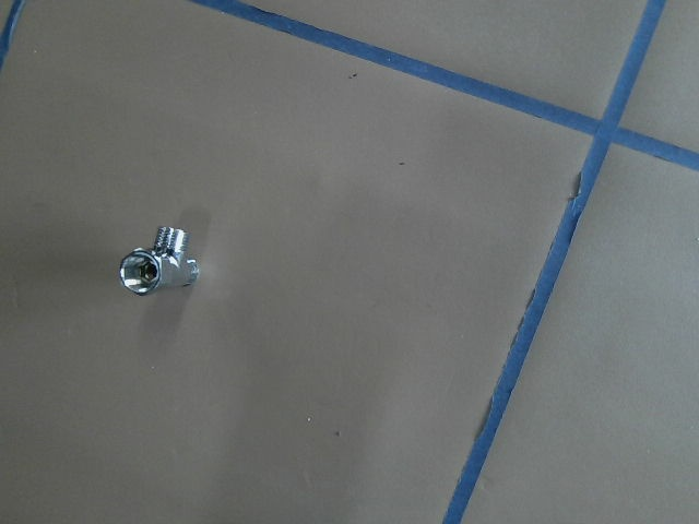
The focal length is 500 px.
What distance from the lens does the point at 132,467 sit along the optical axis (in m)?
0.338

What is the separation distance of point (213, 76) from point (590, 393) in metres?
0.314

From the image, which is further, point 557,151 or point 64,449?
point 64,449

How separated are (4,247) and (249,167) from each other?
7.19 inches

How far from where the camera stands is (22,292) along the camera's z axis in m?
0.349

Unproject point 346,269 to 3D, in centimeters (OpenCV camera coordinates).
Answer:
(-0.3, 0.6, 32.5)

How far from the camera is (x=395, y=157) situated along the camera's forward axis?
1.057ft

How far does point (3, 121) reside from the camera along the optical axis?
35.2 cm

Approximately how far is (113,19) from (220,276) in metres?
0.192

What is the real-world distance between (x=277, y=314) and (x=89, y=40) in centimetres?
22.9

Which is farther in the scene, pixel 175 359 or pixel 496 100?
pixel 175 359

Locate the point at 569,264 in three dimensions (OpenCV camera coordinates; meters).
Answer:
(0.134, 0.003, 0.310)

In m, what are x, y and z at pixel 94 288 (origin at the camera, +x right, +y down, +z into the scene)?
(-0.174, 0.019, 0.343)

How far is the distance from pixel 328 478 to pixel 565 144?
0.846 feet

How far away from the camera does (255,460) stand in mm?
329

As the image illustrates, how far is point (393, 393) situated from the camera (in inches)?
12.62

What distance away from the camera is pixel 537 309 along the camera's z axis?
0.312 metres

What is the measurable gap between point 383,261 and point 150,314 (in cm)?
16.0

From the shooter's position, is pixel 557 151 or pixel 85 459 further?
pixel 85 459

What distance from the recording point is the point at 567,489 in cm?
30.9

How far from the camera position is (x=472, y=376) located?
0.315m
